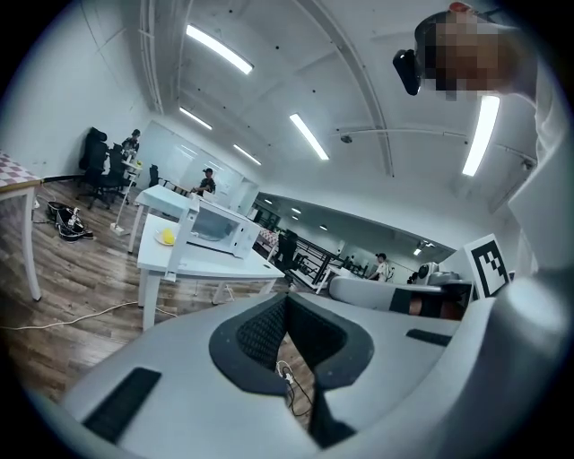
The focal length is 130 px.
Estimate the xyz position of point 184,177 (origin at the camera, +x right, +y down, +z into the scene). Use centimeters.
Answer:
(-383.5, -185.4, 424.4)

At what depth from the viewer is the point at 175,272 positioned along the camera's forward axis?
13.44 inches

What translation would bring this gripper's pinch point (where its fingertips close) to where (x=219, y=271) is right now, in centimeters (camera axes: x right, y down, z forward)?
(-32.5, 15.7, 47.9)

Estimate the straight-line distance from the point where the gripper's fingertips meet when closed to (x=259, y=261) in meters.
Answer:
0.972

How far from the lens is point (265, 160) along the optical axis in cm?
587.9

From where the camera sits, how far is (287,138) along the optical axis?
3.971m

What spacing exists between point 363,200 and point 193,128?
6.277 metres

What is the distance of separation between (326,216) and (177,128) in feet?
21.953

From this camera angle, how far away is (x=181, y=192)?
4119mm

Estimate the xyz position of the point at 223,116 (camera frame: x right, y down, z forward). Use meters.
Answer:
(-2.177, -3.889, 3.704)

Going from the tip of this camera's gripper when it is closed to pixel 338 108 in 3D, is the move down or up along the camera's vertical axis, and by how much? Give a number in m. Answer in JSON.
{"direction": "up", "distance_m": 2.427}

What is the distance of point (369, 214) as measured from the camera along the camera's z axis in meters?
3.010

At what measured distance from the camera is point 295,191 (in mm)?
4710

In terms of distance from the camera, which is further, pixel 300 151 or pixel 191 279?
pixel 300 151

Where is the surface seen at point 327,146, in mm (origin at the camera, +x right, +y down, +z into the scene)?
(1150, -2225, 3333)

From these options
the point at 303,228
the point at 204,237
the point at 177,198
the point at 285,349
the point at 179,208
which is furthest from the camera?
the point at 303,228

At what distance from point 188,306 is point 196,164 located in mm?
5268

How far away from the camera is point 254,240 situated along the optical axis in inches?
35.04

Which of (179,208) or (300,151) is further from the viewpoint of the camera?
(300,151)

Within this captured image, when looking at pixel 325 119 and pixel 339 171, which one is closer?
pixel 325 119

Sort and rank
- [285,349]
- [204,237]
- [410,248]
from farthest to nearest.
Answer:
[410,248] > [285,349] > [204,237]

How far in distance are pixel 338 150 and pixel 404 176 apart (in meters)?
1.820

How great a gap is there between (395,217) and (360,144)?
1.876m

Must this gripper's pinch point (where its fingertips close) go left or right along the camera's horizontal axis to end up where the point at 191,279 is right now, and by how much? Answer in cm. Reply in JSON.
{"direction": "left", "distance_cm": 41.9}

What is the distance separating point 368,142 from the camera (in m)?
2.489

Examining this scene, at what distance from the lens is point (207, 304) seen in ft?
3.937

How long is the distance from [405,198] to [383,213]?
0.651 meters
